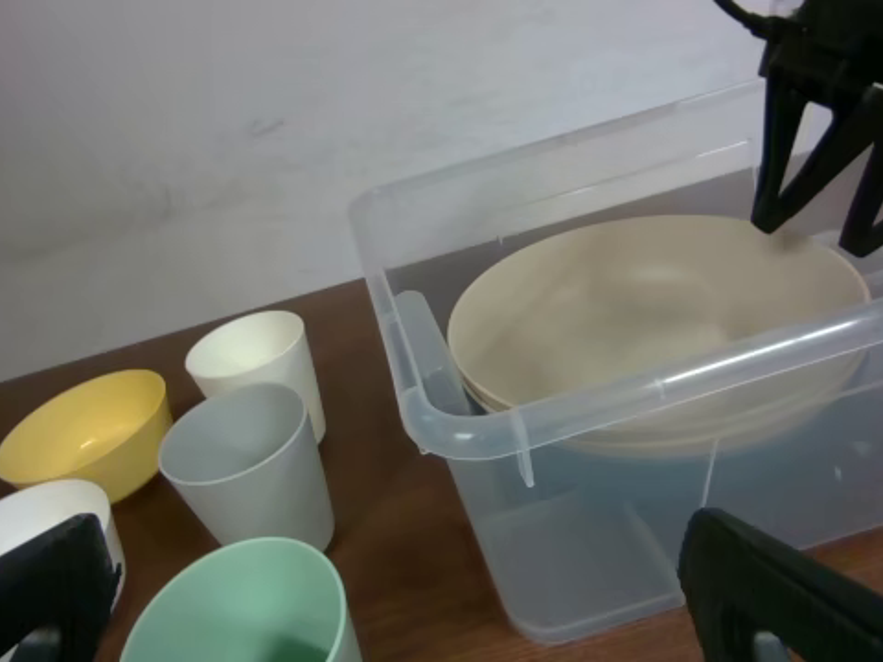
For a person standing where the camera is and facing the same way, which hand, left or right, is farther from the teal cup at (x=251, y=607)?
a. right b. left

a. right

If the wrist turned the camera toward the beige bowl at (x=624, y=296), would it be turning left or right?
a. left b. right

b. right

